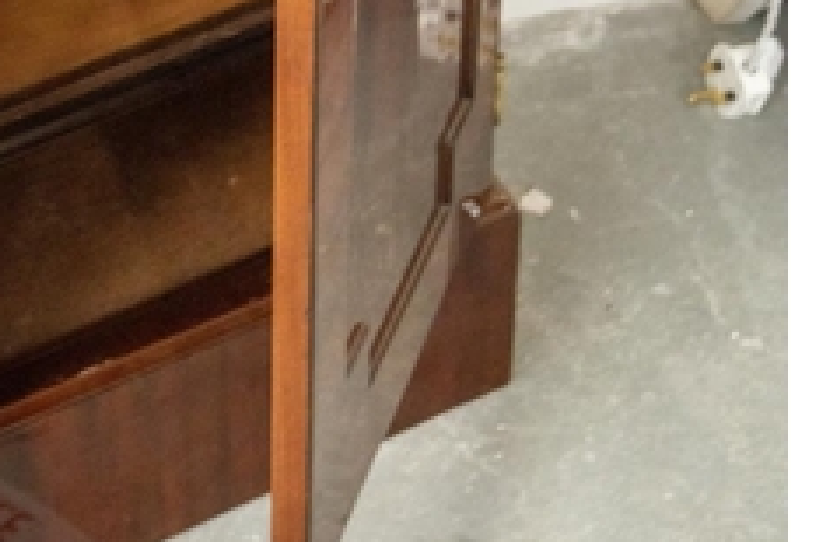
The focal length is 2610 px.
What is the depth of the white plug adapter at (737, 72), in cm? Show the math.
Edge pixels: (764, 35), (729, 119)
Physical span ~ 8.2 cm
Span in pixels = sqrt((764 - 729)**2 + (119 - 35)**2) = 91 px
Depth = focal length * physical span / span in pixels = 2610 * 8.2 / 91 = 235.2 cm
